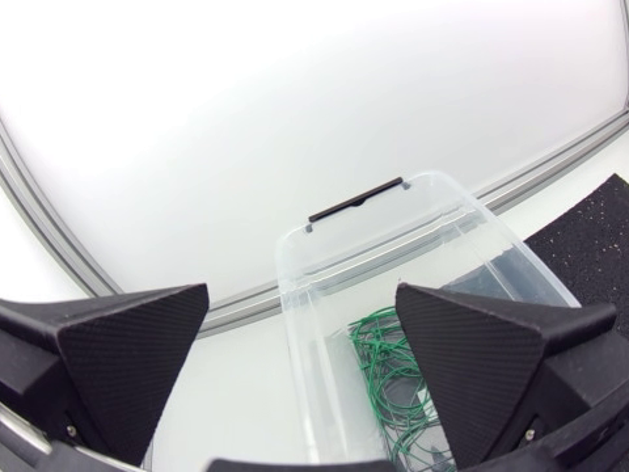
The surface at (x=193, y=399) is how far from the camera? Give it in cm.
The depth is 39.5 cm.
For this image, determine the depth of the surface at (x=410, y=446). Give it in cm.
It's about 24.3 cm away.
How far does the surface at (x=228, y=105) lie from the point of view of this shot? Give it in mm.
Somewhere near 319 mm.
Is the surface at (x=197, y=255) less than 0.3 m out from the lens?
no
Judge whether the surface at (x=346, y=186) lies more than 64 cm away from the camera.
no
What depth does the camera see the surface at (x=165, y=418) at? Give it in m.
Somewhere near 0.375 m.
